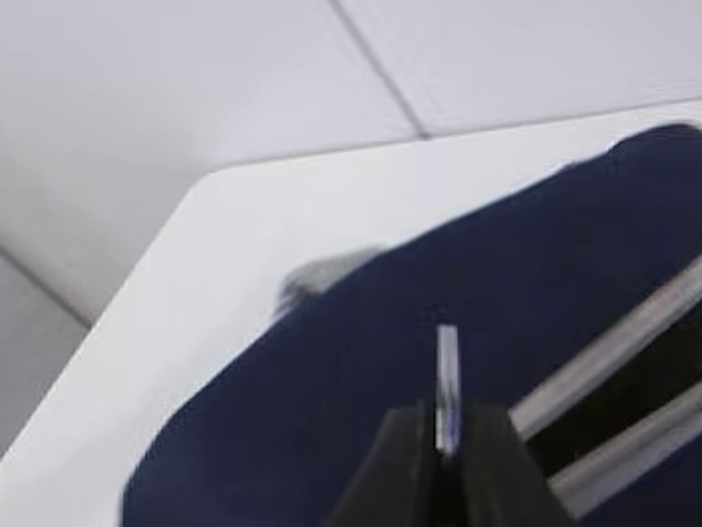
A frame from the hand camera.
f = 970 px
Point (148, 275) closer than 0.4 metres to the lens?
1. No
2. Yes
1
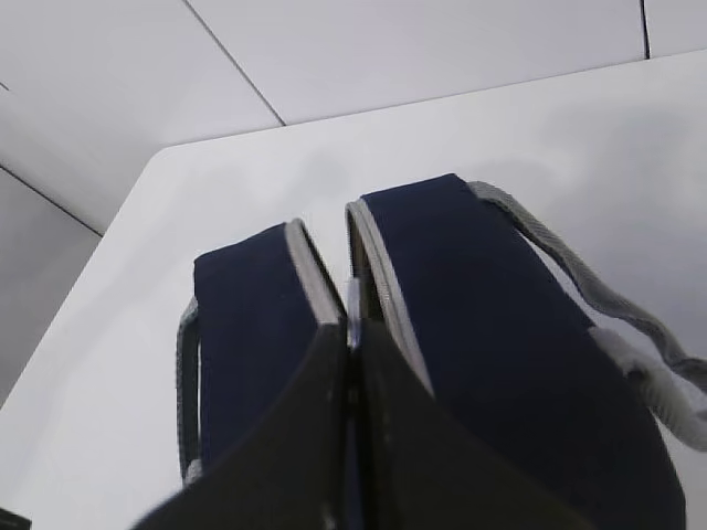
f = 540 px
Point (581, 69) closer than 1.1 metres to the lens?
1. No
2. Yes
2
